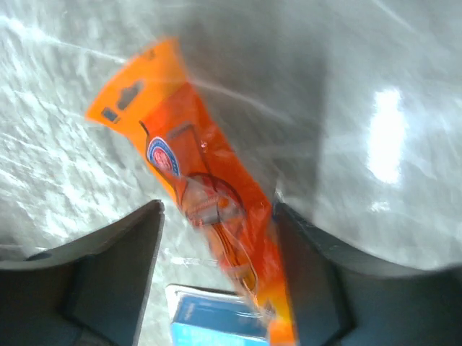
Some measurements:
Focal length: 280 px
so is the orange packet at pixel [209, 194] more than 30 mm from the fingertips in a straight line or what? no
Is the gripper aligned with the razor pack at pixel [209, 169] to within 40 mm? yes
